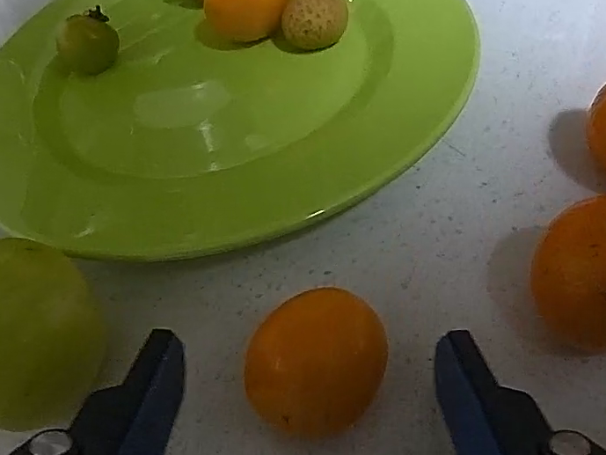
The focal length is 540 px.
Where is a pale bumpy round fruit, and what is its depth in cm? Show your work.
Location: (316, 18)
Edges: (281, 13), (347, 25)
Size in pixels = sqrt((347 - 281)**2 + (25 - 13)**2) = 67 px
True size ~ 2.7 cm
Depth = focal length * true size / size in pixels = 540 * 2.7 / 67 = 21.8 cm
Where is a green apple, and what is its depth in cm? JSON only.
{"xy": [17, 331], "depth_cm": 10.8}
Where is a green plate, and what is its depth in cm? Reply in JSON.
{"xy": [157, 211], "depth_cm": 15.9}
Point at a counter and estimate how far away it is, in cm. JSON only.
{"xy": [536, 27], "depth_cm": 23.1}
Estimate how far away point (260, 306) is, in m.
0.151
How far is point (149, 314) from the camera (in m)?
0.152
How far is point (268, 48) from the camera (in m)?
0.225
